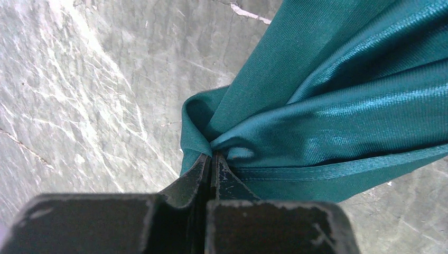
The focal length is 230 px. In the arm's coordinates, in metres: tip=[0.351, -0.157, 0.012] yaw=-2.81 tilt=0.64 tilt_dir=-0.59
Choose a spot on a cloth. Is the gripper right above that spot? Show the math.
Cloth: pixel (324, 123)
Where the gripper would land: (218, 150)
Gap right in the image ≈ 0.061 m
Gap up in the image ≈ 0.033 m
Image right, in the arm's axes = (cos(yaw), sin(yaw)) = (cos(-2.81), sin(-2.81)) = (-0.946, -0.326)
Image up, in the arm's axes = (-sin(yaw), cos(yaw)) = (0.326, -0.946)
Move = gap right * image right + gap up * image up = 0.061 * (-0.946, -0.326) + 0.033 * (0.326, -0.946) = (-0.047, -0.051) m
New position = tip + move = (0.351, -0.157) + (-0.047, -0.051) = (0.304, -0.208) m
Length of the move = sqrt((-0.047)^2 + (-0.051)^2) = 0.069 m
Lined up (within 0.02 m)? 0.069 >= 0.02, so no
